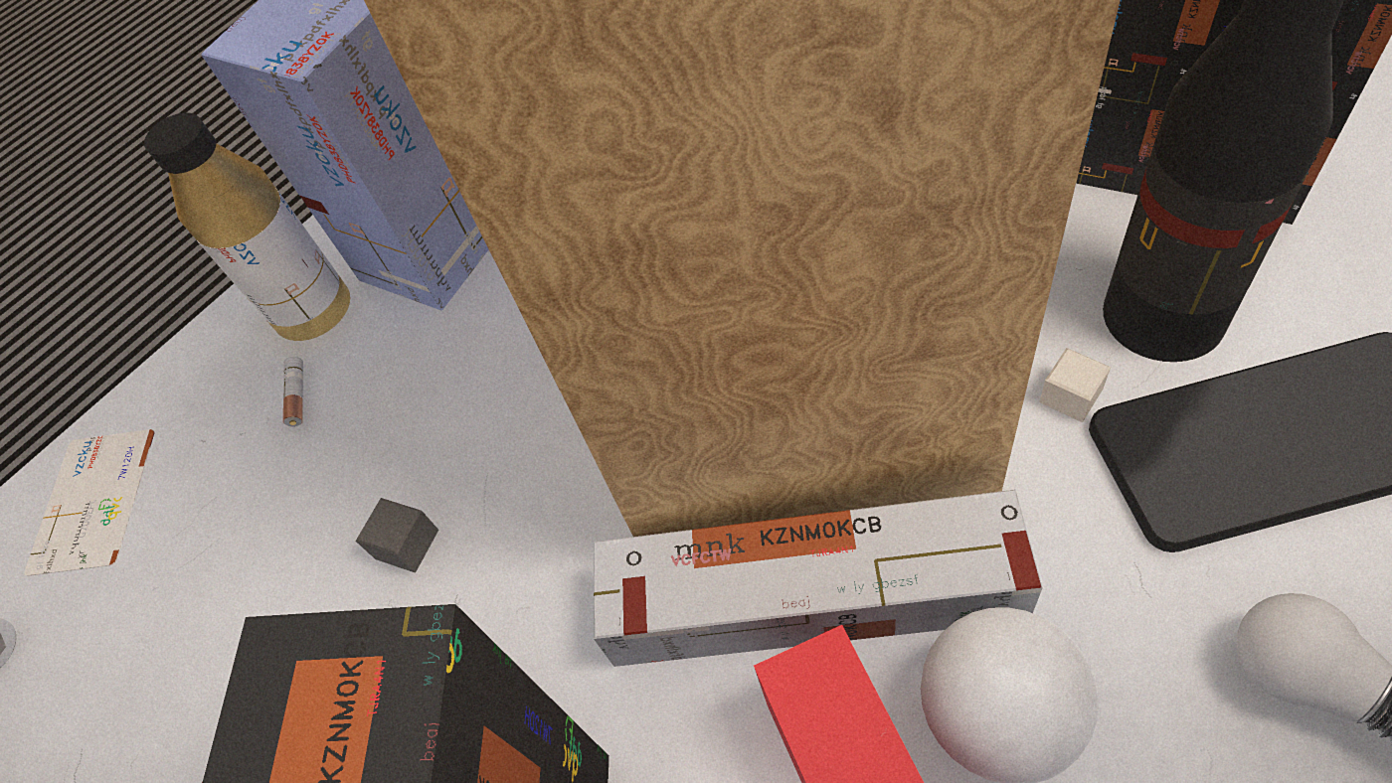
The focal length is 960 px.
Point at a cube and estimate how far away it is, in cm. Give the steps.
Position in the image: (1074, 385)
Opposite edges: (1061, 411), (1087, 356)
Apparent size = sqrt((1087 - 1061)^2 + (411 - 356)^2) = 61 px
Actual size: about 2.9 cm
Depth = focal length * actual size / apparent size = 960 * 2.9 / 61 = 45.6 cm
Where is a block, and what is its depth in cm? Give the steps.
Position in the image: (398, 535)
Opposite edges: (369, 519), (427, 550)
Apparent size = sqrt((427 - 369)^2 + (550 - 519)^2) = 66 px
Actual size: about 3.2 cm
Depth = focal length * actual size / apparent size = 960 * 3.2 / 66 = 46.5 cm
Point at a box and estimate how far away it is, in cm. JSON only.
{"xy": [351, 142], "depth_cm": 47.7}
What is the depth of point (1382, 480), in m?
0.43
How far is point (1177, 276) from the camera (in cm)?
43.8
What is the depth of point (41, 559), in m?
0.53
